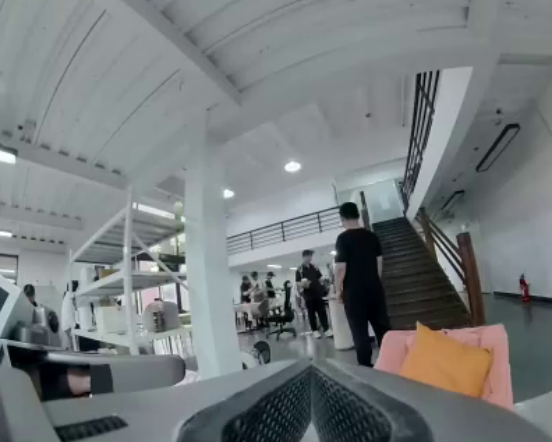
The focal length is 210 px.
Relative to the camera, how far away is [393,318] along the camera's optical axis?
8.663 ft

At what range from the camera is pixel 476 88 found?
4.187ft

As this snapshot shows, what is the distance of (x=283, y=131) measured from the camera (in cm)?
611.2

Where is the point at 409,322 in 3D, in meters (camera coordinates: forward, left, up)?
(2.417, -1.910, -1.447)

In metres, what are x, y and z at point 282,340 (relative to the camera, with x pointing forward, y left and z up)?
(3.468, -0.060, -2.184)

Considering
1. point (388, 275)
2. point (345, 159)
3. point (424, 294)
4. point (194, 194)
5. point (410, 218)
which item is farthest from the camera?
point (345, 159)

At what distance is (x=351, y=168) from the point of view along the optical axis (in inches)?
272.91

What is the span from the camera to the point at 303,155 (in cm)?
714.0

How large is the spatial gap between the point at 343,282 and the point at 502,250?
363.7cm

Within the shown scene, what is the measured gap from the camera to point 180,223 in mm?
1742

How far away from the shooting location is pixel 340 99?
17.092 ft

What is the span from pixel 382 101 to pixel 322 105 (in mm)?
1700

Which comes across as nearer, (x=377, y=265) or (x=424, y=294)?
(x=377, y=265)

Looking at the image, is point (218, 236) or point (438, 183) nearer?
point (218, 236)

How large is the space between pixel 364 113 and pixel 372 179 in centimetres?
240.4

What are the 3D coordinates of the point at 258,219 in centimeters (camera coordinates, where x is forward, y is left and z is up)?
(837.4, 68.9, 6.2)

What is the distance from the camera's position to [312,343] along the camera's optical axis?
2.960m

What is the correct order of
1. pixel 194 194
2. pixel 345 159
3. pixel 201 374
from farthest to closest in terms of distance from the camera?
1. pixel 345 159
2. pixel 194 194
3. pixel 201 374

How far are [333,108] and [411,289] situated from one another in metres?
5.033

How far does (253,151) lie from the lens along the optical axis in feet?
21.896

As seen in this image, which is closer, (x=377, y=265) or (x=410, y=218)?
(x=377, y=265)

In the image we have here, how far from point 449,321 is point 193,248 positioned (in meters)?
3.259

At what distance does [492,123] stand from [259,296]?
18.322 ft
